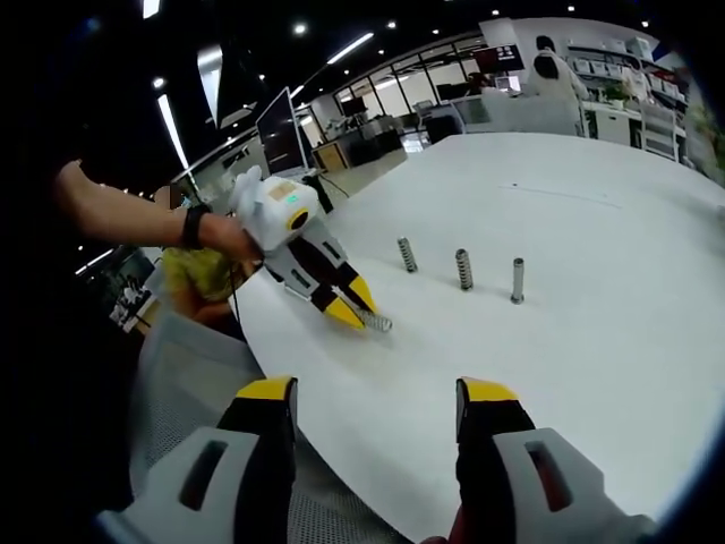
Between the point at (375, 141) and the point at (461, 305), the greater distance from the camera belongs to the point at (375, 141).
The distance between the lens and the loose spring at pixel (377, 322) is twenty-six centimetres.
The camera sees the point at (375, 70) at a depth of four hundred twenty-nine centimetres.
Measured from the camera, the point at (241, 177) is eighteen centimetres away.
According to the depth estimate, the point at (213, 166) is four hundred forty-six centimetres from the camera.
